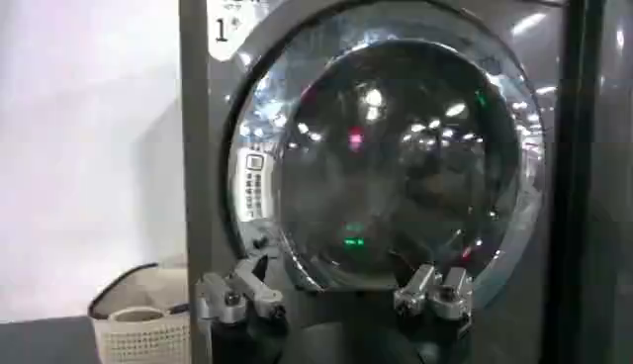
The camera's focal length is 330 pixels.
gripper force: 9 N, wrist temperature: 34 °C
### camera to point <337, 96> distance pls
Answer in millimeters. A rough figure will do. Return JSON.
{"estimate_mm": 528}

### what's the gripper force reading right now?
9 N

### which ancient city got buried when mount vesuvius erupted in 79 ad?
pompeii was buried by the eruption, along with nearby towns like herculaneum.

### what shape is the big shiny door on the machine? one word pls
round

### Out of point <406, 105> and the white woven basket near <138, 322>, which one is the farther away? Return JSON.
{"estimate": "white woven basket near <138, 322>"}

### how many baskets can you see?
just one

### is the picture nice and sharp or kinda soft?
it's kinda soft and grainy, so fine details are hard to make out.

